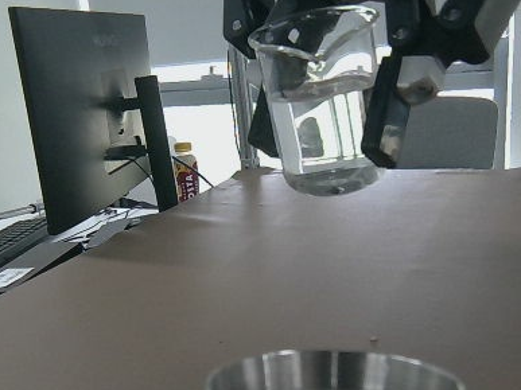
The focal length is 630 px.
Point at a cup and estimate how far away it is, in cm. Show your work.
Position in the image: (317, 54)
Edge pixels: (313, 10), (316, 194)
Size in the image = √((316 − 313)² + (194 − 10)²) = 184 px
True size ≈ 6.5 cm
Distance = focal length × true size ÷ size in the image = 630 × 6.5 ÷ 184 = 22.3 cm
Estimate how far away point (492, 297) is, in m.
0.657
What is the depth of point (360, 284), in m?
0.725
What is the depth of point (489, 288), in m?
0.680
